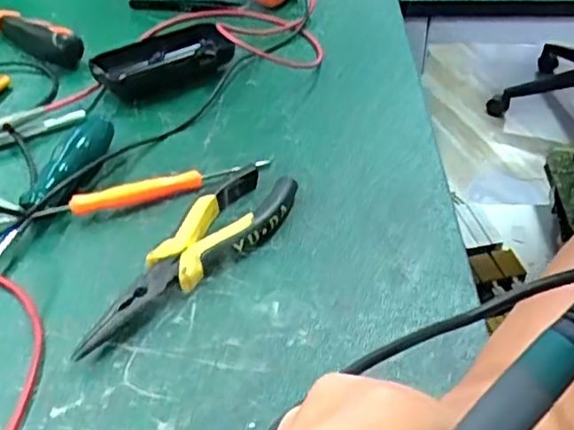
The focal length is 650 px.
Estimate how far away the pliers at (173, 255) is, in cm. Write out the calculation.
Edges: (76, 347), (295, 198)
True span across the line of sight ≈ 14.7 cm
Span in the image = √((295 − 76)² + (347 − 198)²) = 265 px
Depth = focal length × true span / span in the image = 650 × 14.7 / 265 = 36.1 cm
